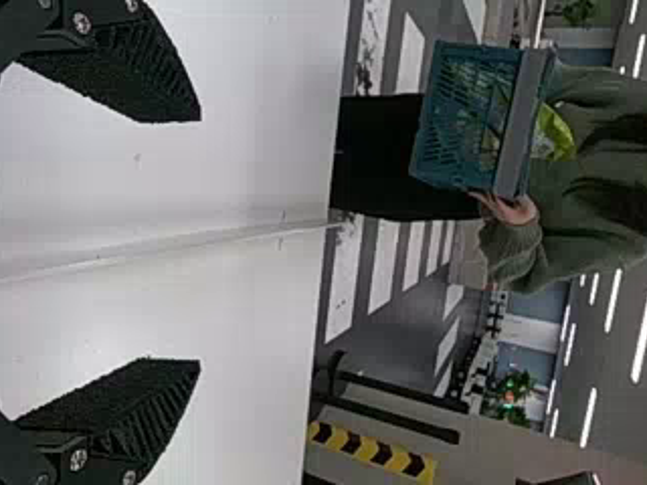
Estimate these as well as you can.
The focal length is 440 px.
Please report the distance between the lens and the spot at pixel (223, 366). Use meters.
0.548 m
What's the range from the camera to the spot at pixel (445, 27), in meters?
4.004 m
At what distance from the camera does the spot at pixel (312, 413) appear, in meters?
2.625 m
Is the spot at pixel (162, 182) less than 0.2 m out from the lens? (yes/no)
No
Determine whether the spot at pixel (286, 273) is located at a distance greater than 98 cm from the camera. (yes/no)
No
